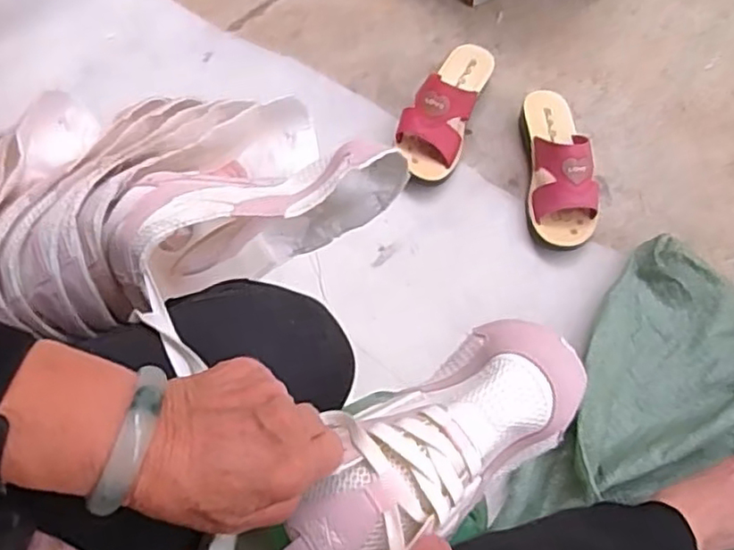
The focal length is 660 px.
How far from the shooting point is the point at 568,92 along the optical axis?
923 millimetres

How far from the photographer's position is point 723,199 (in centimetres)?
85.8

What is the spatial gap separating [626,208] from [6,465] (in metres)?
0.77

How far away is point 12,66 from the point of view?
923 millimetres

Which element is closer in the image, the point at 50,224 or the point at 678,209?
the point at 50,224

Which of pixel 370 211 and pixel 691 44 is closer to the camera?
pixel 370 211

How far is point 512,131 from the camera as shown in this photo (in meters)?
0.89

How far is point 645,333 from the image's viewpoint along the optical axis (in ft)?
2.51

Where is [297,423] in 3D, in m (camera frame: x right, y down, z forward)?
(-0.033, 0.070, 0.311)

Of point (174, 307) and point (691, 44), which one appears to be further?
point (691, 44)

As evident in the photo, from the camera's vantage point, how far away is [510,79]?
92.5cm

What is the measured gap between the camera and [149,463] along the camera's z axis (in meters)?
0.28

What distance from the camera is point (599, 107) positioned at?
918 millimetres

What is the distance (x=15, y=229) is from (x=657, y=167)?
0.76 metres

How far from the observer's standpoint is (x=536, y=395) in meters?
0.37

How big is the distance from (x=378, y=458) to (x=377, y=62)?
71.0 cm

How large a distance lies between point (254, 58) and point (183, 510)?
765mm

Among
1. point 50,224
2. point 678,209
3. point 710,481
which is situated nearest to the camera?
point 50,224

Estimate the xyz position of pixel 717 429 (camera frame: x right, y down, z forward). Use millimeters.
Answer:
(363, 161, 685)

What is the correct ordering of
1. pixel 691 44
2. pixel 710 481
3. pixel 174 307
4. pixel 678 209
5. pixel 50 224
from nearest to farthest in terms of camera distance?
pixel 174 307
pixel 50 224
pixel 710 481
pixel 678 209
pixel 691 44

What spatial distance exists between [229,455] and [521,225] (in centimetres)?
61.4

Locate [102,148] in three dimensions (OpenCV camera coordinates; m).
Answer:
(-0.204, -0.097, 0.509)

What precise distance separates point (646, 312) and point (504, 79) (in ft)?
1.23
